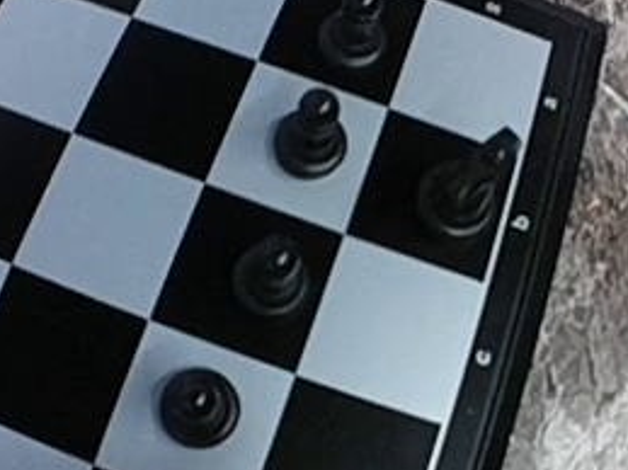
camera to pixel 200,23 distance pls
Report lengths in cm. 18.6
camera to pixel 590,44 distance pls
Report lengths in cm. 19.6
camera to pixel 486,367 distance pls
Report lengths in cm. 17.0
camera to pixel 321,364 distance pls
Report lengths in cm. 16.7
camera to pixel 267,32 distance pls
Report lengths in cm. 18.7
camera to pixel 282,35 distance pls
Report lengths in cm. 18.7
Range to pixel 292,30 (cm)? 18.8
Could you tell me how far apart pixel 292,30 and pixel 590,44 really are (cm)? 7.4
